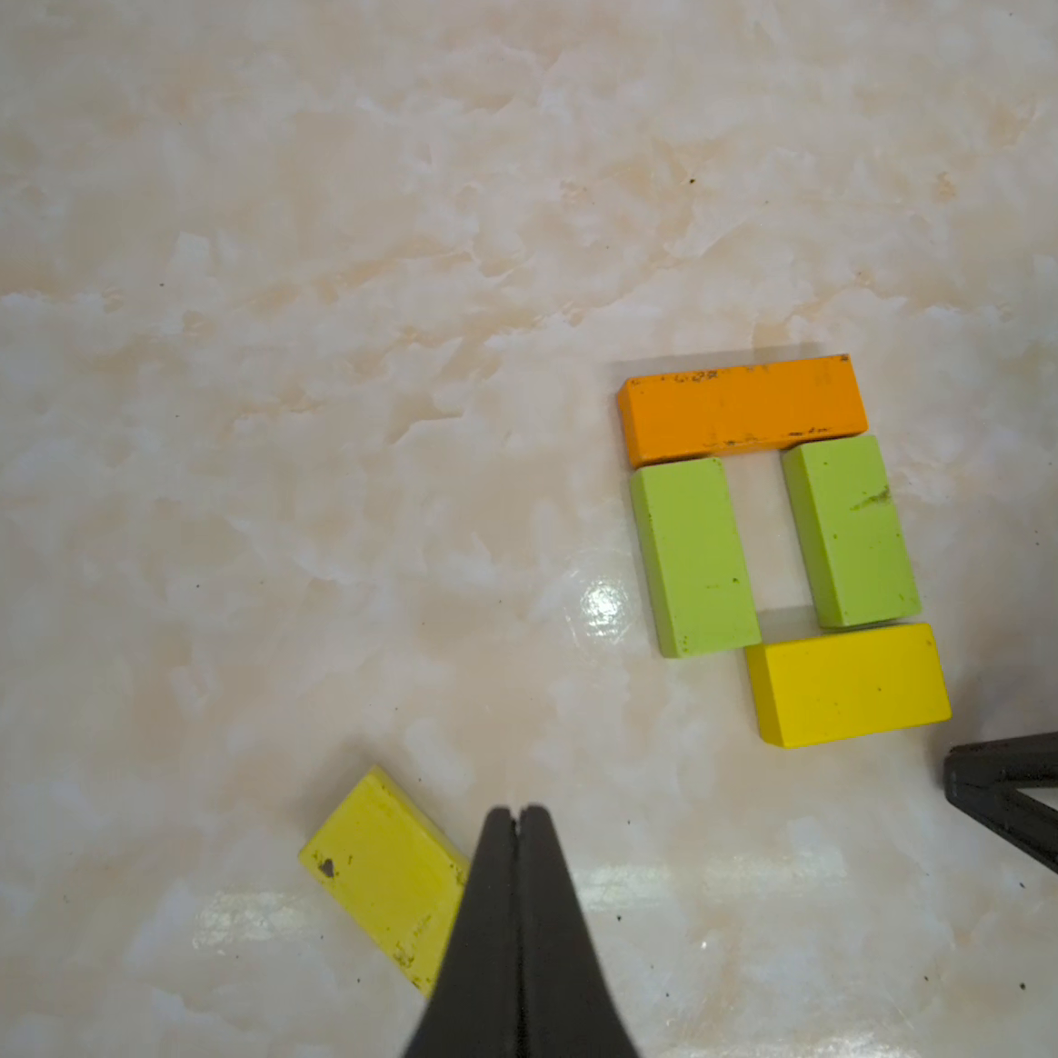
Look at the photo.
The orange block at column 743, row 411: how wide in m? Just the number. 0.030
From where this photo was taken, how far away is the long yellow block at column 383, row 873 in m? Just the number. 0.172
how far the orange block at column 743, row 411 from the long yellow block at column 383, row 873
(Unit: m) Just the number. 0.179
